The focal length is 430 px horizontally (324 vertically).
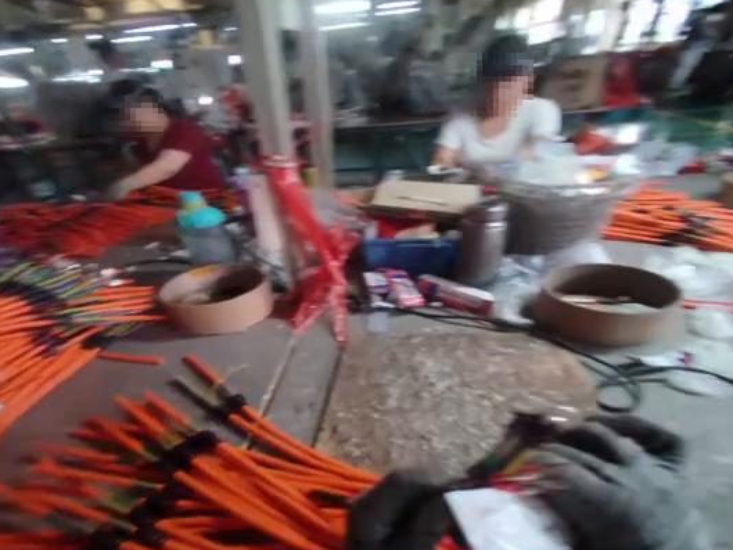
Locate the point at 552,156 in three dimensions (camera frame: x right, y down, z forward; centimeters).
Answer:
(35.4, -29.1, 91.1)

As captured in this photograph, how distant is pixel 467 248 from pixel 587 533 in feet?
2.328

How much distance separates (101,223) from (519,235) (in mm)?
1328

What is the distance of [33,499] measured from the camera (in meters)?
0.428

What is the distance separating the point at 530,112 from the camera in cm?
150.4

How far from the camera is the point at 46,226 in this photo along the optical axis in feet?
4.670

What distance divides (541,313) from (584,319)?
0.227 ft

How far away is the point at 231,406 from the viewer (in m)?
0.603

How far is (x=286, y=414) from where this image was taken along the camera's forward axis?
0.591 metres

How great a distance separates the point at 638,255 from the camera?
1.003 metres

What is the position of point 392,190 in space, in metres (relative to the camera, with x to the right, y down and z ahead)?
(0.065, -0.282, 1.197)

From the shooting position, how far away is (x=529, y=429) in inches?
6.98

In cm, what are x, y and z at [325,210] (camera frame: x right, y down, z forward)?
(-10.2, -20.2, 111.2)

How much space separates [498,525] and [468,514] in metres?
0.014

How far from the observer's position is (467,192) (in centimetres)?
116.7

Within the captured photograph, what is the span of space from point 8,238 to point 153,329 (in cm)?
85.8

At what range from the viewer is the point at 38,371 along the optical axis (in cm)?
66.3

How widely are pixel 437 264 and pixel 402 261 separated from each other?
0.074 metres
